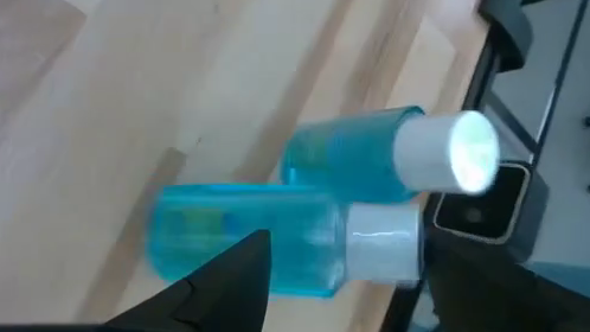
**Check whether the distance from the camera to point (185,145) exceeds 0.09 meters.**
Yes

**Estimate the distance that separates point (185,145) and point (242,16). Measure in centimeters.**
~6.1 centimeters

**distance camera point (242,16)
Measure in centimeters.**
~16.7 centimeters

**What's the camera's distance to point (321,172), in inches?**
~5.9 inches

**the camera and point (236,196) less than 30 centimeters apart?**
Yes

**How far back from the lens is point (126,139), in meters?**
~0.144 meters

